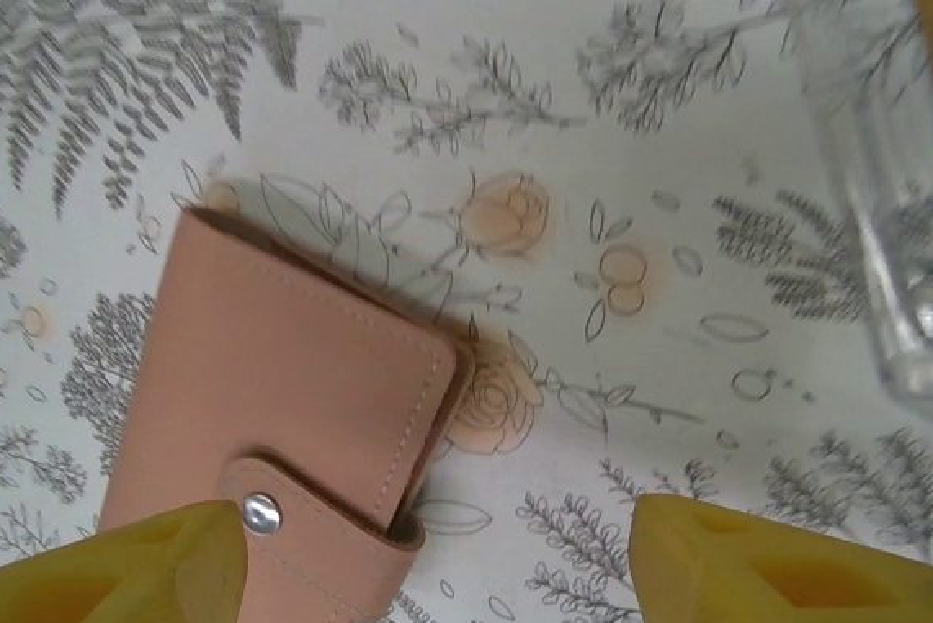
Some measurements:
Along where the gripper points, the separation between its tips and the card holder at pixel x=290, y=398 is 5 cm.
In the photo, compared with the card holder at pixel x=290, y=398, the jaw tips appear lower.
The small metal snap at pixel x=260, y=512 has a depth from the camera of 14 cm.
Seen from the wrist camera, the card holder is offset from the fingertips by 3 cm to the left.
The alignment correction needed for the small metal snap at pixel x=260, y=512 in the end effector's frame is 4 cm to the left and 3 cm down.
